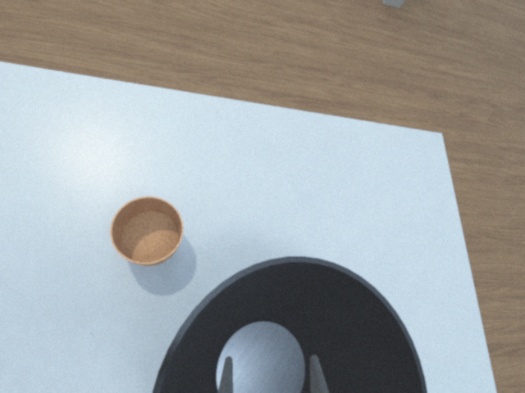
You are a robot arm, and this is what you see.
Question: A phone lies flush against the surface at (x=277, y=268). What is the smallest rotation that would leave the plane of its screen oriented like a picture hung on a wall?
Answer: 16 degrees

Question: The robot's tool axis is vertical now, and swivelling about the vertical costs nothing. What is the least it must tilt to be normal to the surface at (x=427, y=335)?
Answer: 0 degrees

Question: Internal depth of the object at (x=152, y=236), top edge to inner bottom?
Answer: 0.039 meters

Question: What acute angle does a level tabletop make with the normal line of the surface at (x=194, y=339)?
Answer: 25 degrees

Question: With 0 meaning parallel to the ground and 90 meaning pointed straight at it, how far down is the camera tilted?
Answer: 66 degrees

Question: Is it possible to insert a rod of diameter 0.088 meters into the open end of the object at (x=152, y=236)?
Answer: No

